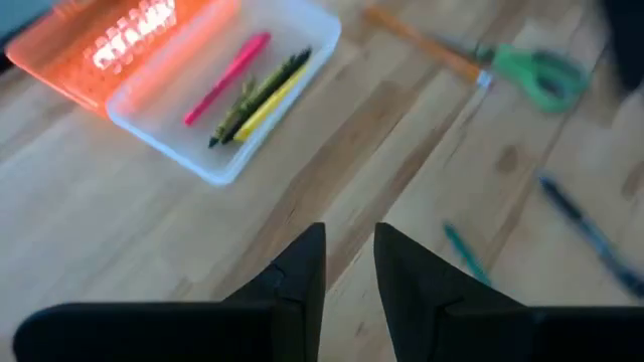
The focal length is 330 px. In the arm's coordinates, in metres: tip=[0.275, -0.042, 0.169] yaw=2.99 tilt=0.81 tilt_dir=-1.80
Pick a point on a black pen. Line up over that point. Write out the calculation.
Black pen: at (627, 276)
Going straight down, the gripper lands at: (320, 301)
Gap right in the picture: about 0.269 m
Gap up in the picture: about 0.021 m
Picture right, in the arm's axes = (cos(yaw), sin(yaw)) = (cos(2.99), sin(2.99)) = (-0.989, 0.151)
Picture up, in the arm's axes = (-sin(yaw), cos(yaw)) = (-0.151, -0.989)
Move = gap right * picture right + gap up * picture up = 0.269 * (-0.989, 0.151) + 0.021 * (-0.151, -0.989) = (-0.269, 0.020) m
New position = tip + move = (0.275, -0.042) + (-0.269, 0.020) = (0.006, -0.022) m
Distance to move = sqrt((-0.269)^2 + 0.020^2) = 0.270 m
Lined up before moving (within 0.02 m)? 0.270 >= 0.02, so no
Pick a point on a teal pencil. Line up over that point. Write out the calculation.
Teal pencil: at (455, 237)
Going straight down, the gripper lands at: (320, 301)
Gap right in the picture: about 0.120 m
Gap up in the picture: about 0.054 m
Picture right, in the arm's axes = (cos(yaw), sin(yaw)) = (cos(2.99), sin(2.99)) = (-0.989, 0.151)
Picture up, in the arm's axes = (-sin(yaw), cos(yaw)) = (-0.151, -0.989)
Move = gap right * picture right + gap up * picture up = 0.120 * (-0.989, 0.151) + 0.054 * (-0.151, -0.989) = (-0.127, -0.035) m
New position = tip + move = (0.275, -0.042) + (-0.127, -0.035) = (0.148, -0.077) m
Distance to move = sqrt((-0.127)^2 + (-0.035)^2) = 0.132 m
Lined up before moving (within 0.02 m)? 0.132 >= 0.02, so no
